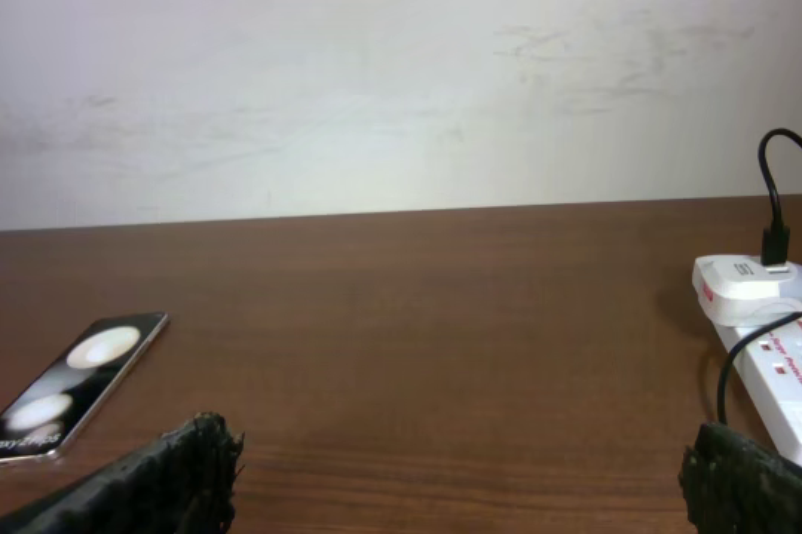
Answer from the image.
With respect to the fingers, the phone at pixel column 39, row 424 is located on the left.
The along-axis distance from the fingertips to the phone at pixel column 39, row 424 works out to 19.1 centimetres.
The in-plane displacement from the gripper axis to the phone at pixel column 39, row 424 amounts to 30.7 centimetres to the left and 17.6 centimetres down.
